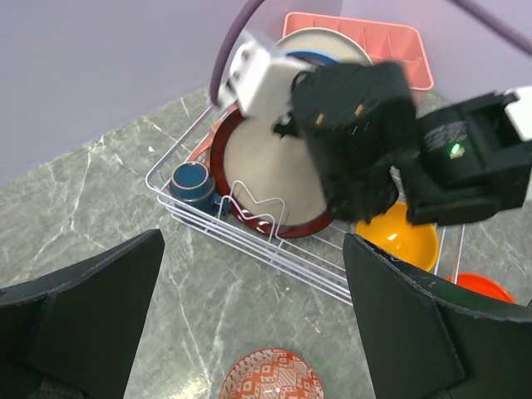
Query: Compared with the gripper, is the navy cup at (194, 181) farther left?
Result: yes
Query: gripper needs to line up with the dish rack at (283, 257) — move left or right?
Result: right
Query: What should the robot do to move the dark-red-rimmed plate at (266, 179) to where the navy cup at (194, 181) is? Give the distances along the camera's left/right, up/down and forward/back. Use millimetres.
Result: 99 mm left, 6 mm down and 35 mm back
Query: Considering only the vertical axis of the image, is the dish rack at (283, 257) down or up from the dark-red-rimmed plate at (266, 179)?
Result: down
